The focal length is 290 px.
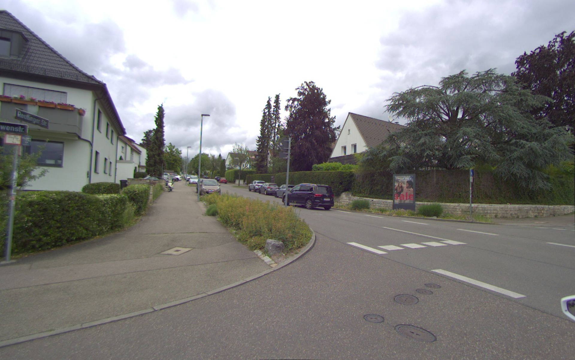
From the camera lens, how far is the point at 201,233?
30.1ft

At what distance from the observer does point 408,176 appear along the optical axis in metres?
19.2

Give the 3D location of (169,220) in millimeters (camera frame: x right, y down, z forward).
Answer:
(-4627, 1428, 11298)

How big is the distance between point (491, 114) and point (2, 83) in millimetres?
28872

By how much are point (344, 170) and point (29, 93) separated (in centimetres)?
2215

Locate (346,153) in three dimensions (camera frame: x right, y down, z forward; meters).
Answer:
(6.62, -3.22, 34.31)

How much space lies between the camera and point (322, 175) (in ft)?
94.7

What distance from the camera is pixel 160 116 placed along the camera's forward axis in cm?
5054

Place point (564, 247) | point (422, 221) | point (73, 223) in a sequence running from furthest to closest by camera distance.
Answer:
point (422, 221) → point (564, 247) → point (73, 223)

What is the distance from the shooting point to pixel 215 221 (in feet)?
38.8

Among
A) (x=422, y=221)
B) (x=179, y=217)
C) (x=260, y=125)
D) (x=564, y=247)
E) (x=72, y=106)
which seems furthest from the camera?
(x=260, y=125)

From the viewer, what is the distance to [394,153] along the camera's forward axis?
23.3m

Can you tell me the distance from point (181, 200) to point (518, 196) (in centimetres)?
2364

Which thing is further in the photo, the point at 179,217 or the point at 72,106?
the point at 72,106

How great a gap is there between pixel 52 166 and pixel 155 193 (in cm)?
847

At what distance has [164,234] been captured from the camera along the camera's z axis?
871 cm

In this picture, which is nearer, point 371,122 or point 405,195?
point 405,195

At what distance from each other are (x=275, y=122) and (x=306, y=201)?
41.0 m

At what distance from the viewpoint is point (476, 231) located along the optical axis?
10.7m

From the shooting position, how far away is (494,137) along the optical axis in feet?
80.2

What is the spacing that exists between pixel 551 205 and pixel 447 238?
1832 centimetres

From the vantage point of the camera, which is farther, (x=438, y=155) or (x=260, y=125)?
(x=260, y=125)

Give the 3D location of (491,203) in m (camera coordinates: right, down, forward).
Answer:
(13.66, 1.40, 19.97)
